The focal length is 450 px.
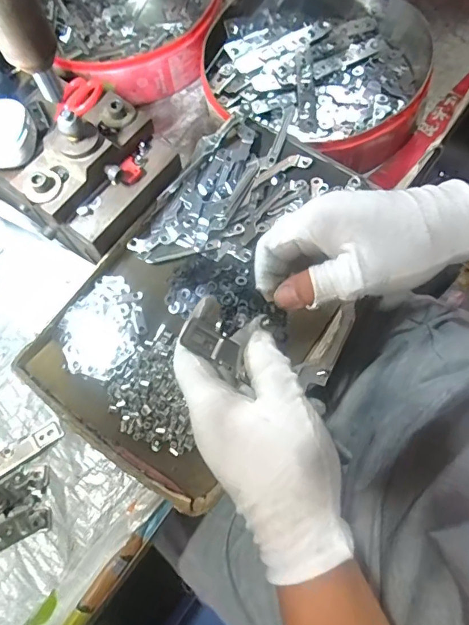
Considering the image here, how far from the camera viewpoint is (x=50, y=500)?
1.283ft

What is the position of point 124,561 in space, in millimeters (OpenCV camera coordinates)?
(-85, 193, 351)

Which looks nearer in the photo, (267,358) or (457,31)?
(267,358)

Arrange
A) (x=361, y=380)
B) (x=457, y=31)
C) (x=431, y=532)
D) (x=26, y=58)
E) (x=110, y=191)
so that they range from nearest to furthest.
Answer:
(x=26, y=58) → (x=431, y=532) → (x=110, y=191) → (x=361, y=380) → (x=457, y=31)

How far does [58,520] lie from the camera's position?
0.387 m

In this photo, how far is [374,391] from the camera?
1.651ft

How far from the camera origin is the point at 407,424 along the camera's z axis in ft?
1.303

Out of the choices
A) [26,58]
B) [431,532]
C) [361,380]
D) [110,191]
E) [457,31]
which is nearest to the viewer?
[26,58]

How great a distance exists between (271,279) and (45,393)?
202 millimetres

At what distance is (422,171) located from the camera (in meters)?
0.478

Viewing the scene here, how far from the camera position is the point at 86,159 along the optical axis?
0.351 metres

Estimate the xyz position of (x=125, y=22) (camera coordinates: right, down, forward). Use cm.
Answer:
(-14.2, -37.8, 57.7)

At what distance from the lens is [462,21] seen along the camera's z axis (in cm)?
56.9

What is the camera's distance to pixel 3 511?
1.250 ft

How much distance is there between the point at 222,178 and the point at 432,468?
0.295 meters

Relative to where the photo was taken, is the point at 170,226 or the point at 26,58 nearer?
the point at 26,58

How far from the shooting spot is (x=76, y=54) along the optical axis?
55.9 centimetres

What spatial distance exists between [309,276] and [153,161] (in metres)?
0.191

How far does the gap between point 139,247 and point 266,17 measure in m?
0.347

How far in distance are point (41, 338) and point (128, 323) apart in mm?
71

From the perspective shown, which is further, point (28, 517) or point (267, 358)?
point (28, 517)

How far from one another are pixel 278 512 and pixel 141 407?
141 mm

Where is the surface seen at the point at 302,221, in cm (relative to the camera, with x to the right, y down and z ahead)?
(4.1, -5.4, 26.9)
